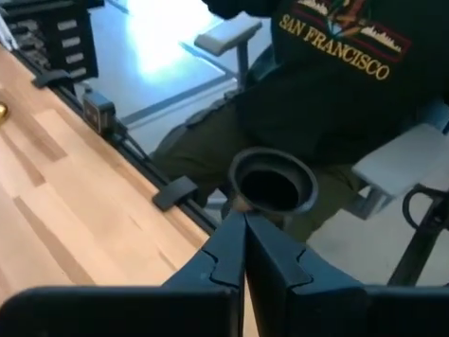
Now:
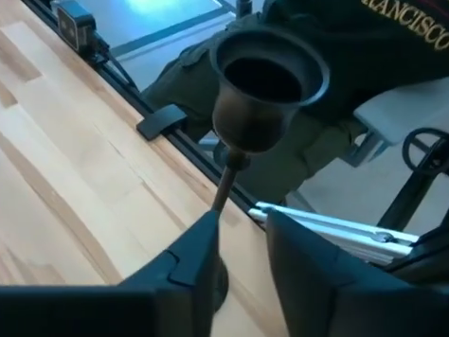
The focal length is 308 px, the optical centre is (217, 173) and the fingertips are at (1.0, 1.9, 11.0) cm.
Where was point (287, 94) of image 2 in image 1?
[287, 197]
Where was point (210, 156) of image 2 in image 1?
[219, 220]
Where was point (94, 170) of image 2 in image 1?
[114, 242]
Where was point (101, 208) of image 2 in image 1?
[121, 279]
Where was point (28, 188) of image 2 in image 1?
[54, 263]
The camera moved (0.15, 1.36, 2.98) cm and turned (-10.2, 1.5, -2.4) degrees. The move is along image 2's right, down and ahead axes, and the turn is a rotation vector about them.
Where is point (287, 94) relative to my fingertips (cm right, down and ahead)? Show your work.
Same point in image 1: (287, 197)
Lens distortion: small
Without the rotation = (287, 197) rotated by (10.2, -1.5, 2.4) degrees = (279, 145)
Shift in y = 145 - 94 = 51 px
Pixels from centre = 145 - 173 = -28 px
Depth = (focal length * move down - pixels from centre * move ahead) / shift = (308 * 1.36 - (-28) * 2.98) / 51 = (418.88 - (-83.44)) / 51 = 502.32 / 51 = 9.8 cm
Right of the camera = (x - centre x) * depth / focal length = (287 - 217) * 9.8 / 308 = 2.2 cm
Down from the camera = (y - centre y) * depth / focal length = (94 - 173) * 9.8 / 308 = -2.5 cm
Offset = (right, down, depth) - fingertips = (2.2, -2.5, 9.8) - (1.0, 1.9, 11.0) = (1.2, -4.4, -1.2) cm
Between the fingers? no
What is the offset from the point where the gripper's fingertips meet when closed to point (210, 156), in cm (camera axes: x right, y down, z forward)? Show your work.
Same point in image 1: (219, 220)
Lens distortion: small
Without the rotation = (219, 220) rotated by (10.2, -1.5, 2.4) degrees = (210, 165)
Shift in y = 165 - 156 = 9 px, too small to triangulate
Depth ~ 35.4 cm
Right of the camera = (x - centre x) * depth / focal length = (210 - 217) * 35.4 / 308 = -0.8 cm
Down from the camera = (y - centre y) * depth / focal length = (156 - 173) * 35.4 / 308 = -2.0 cm
Offset = (right, down, depth) - fingertips = (-0.8, -2.0, 35.4) - (1.0, 1.9, 11.0) = (-1.8, -3.9, 24.4) cm
Between the fingers? no
